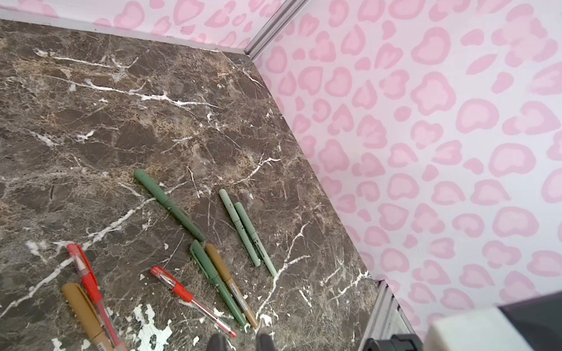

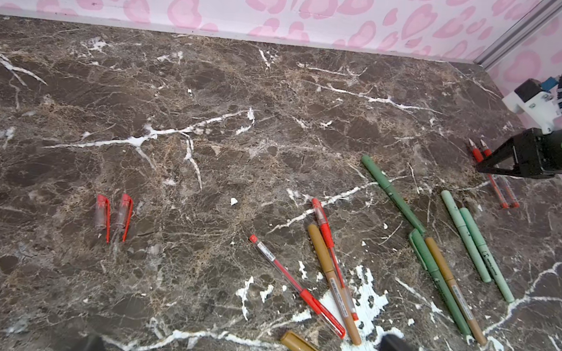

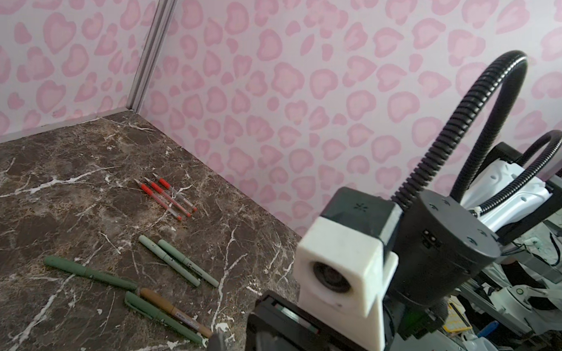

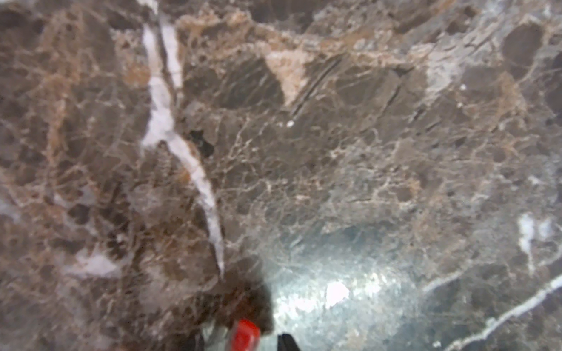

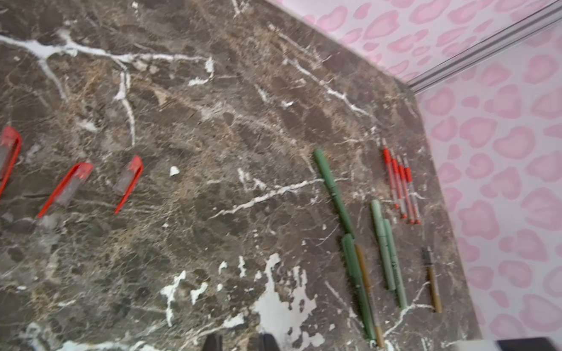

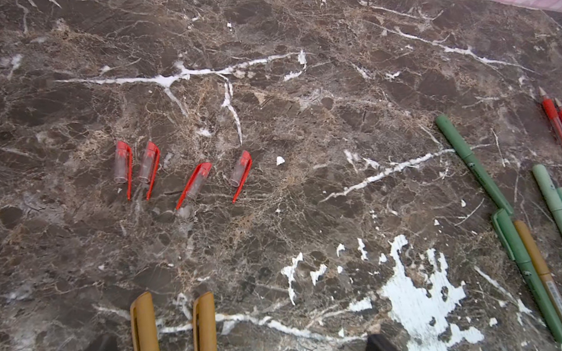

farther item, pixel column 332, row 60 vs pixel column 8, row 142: Pixel column 332, row 60.
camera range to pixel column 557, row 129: 19.5 inches.
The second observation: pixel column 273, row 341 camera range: 12.1 inches.
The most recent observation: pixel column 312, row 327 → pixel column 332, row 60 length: 11.8 inches.
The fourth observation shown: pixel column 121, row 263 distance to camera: 3.2 inches.
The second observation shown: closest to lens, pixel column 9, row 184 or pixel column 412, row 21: Pixel column 9, row 184.
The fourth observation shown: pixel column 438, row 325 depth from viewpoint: 5.0 inches.
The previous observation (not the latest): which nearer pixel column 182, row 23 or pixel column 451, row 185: Pixel column 182, row 23.
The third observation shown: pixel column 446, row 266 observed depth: 7.2 inches.
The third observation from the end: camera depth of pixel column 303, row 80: 3.6 inches.
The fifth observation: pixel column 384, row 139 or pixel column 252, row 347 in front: Pixel column 252, row 347.
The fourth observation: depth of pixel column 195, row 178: 3.3 inches.
